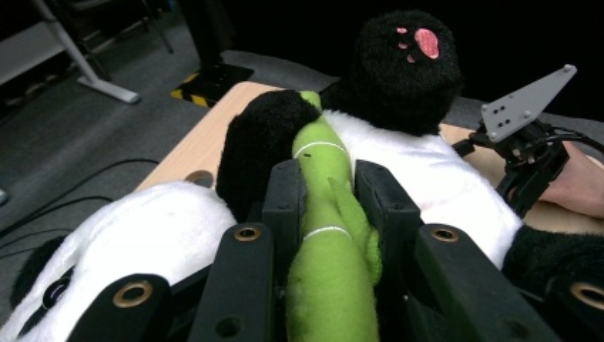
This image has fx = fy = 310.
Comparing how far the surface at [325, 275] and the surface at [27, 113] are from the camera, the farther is the surface at [27, 113].
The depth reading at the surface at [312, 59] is 1.6 metres.
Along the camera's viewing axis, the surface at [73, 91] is 1.8 metres out.
